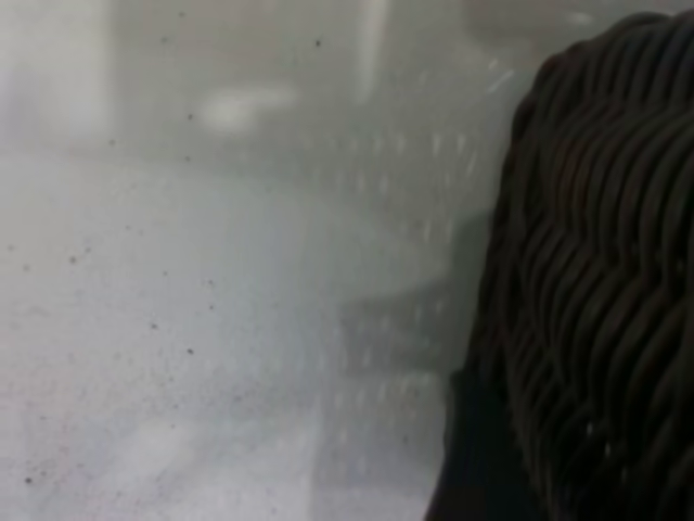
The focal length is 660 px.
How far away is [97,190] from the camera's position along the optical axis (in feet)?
0.444

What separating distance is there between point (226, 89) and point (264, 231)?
0.032 m

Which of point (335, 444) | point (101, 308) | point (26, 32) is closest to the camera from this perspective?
point (26, 32)

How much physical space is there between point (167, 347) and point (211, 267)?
2.2 cm

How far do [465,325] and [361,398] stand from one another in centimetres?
3.4

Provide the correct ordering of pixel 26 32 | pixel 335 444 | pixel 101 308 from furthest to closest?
pixel 335 444 → pixel 101 308 → pixel 26 32

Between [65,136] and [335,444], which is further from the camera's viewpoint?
[335,444]

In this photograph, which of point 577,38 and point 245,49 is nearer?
point 245,49

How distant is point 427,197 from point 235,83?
52 millimetres

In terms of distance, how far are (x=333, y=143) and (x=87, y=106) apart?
1.98 inches

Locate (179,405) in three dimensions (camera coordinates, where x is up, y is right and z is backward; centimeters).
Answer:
(-3.3, -4.2, -15.9)

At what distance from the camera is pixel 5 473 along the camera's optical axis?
0.495ft

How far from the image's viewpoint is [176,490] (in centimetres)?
16.7

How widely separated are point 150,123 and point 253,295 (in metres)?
0.044

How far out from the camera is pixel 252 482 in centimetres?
17.3

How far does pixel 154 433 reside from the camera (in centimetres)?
15.9

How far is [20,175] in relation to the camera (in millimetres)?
130

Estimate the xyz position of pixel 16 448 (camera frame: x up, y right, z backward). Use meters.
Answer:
(-0.040, -0.075, -0.150)

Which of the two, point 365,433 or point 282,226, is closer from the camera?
point 282,226

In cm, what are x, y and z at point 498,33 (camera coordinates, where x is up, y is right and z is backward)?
(5.3, 3.2, -15.0)

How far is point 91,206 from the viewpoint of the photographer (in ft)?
0.447

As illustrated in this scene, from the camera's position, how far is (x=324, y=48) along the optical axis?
13.9 centimetres

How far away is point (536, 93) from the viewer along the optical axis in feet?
0.496
